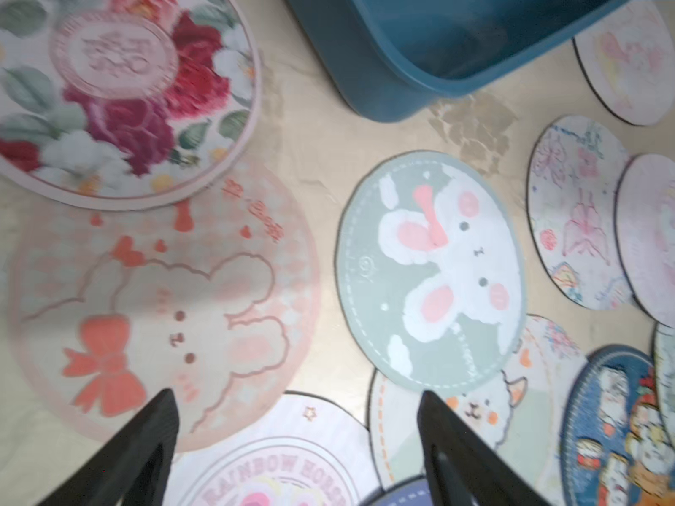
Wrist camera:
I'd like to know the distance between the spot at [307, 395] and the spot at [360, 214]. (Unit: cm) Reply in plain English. The distance from the spot at [307, 395] to the spot at [360, 214] is 12.4 cm.
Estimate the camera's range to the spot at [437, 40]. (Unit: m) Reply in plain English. The spot at [437, 40] sits 0.244 m from the camera.
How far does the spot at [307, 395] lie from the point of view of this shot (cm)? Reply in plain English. The spot at [307, 395] has a depth from the camera of 19.0 cm.
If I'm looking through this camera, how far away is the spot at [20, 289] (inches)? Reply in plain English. The spot at [20, 289] has a depth from the camera of 5.3 in.
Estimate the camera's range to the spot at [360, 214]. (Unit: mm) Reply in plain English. The spot at [360, 214] sits 215 mm from the camera.
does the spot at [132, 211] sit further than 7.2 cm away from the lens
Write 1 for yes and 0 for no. 1
